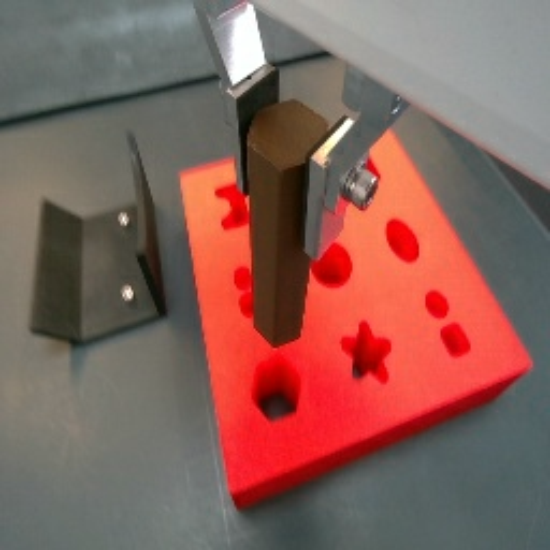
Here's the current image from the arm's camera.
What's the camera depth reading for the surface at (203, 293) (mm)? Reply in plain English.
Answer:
Around 270mm.
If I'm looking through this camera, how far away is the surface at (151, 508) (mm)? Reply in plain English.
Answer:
Somewhere near 244mm.
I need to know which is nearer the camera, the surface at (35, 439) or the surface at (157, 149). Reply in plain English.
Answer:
Going with the surface at (35, 439).
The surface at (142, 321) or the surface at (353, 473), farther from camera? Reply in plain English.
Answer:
The surface at (142, 321) is farther.
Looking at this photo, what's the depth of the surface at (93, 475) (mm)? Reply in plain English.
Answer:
254mm.
